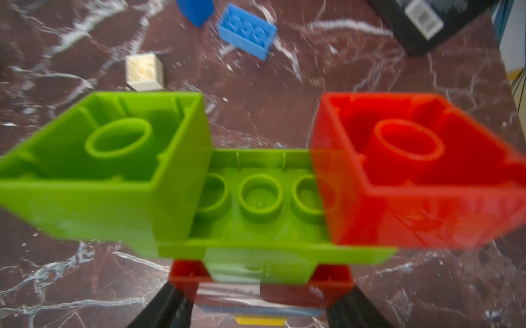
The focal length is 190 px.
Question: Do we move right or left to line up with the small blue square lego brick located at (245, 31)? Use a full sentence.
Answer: Relative to the gripper, the small blue square lego brick located at (245, 31) is on the left.

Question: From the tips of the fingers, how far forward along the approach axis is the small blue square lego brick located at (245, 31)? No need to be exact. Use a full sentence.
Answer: In the gripper's forward direction, the gap from the tips to the small blue square lego brick located at (245, 31) measures 20 cm.

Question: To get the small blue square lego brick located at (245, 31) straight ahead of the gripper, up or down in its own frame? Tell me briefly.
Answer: You'd move up.

